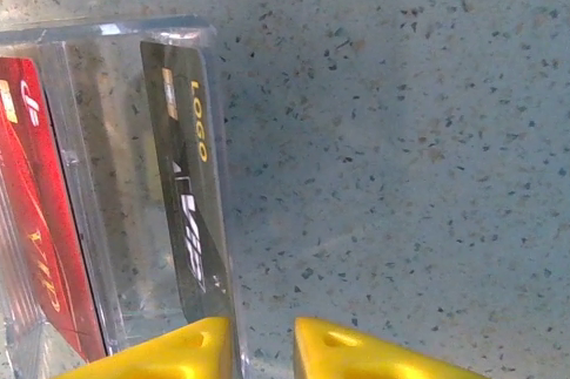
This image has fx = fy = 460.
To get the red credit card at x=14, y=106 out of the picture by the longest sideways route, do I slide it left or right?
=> Right
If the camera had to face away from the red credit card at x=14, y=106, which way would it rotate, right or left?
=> Right
